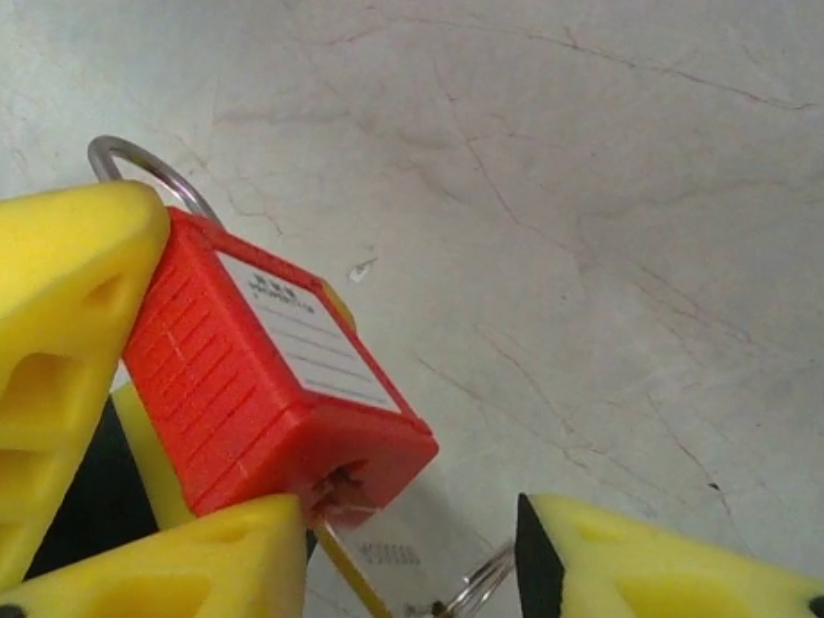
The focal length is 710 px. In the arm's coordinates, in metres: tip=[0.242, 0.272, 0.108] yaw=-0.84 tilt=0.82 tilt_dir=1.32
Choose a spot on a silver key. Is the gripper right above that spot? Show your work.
Silver key: at (394, 565)
Going straight down, the gripper lands at: (611, 468)
Offset right in the picture ≈ -0.005 m
Offset up in the picture ≈ -0.006 m
Picture right, in the arm's axes = (cos(yaw), sin(yaw)) = (cos(-0.84), sin(-0.84)) = (0.667, -0.745)
Picture up, in the arm's axes = (-sin(yaw), cos(yaw)) = (0.745, 0.667)
Move = offset right * picture right + offset up * picture up = -0.005 * (0.667, -0.745) + (-0.006) * (0.745, 0.667) = (-0.008, 0.000) m
Target = tip + move = (0.242, 0.272) + (-0.008, 0.000) = (0.234, 0.272) m
Length of the move = sqrt((-0.008)^2 + 0.000^2) = 0.008 m
Lined up (within 0.02 m)? 0.008 < 0.02, so yes
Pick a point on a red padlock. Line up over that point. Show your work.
Red padlock: at (266, 380)
Going straight down, the gripper lands at: (611, 468)
Offset right in the picture ≈ -0.010 m
Offset up in the picture ≈ 0.020 m
Picture right, in the arm's axes = (cos(yaw), sin(yaw)) = (cos(-0.84), sin(-0.84)) = (0.667, -0.745)
Picture up, in the arm's axes = (-sin(yaw), cos(yaw)) = (0.745, 0.667)
Move = offset right * picture right + offset up * picture up = -0.010 * (0.667, -0.745) + 0.020 * (0.745, 0.667) = (0.008, 0.021) m
Target = tip + move = (0.242, 0.272) + (0.008, 0.021) = (0.250, 0.293) m
Length of the move = sqrt(0.008^2 + 0.021^2) = 0.022 m
Already lined up (within 0.02 m)? 0.022 >= 0.02, so no
